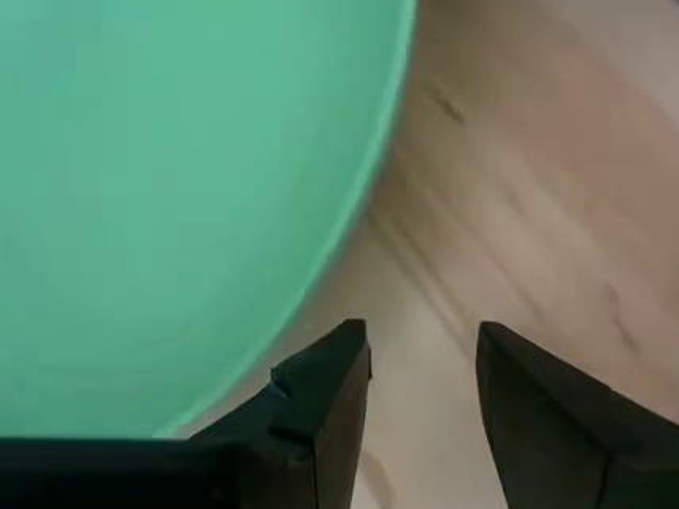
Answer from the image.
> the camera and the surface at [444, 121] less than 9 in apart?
yes
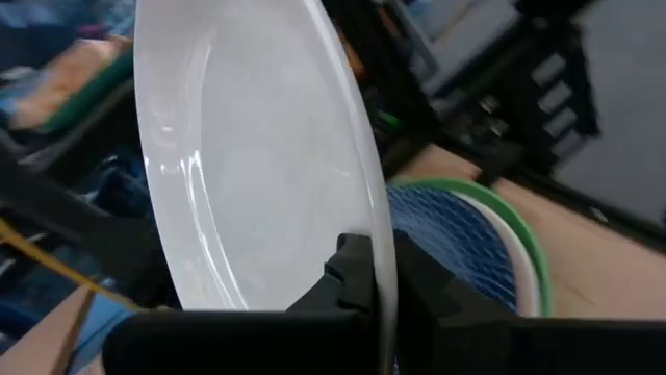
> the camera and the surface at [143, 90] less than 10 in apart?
yes
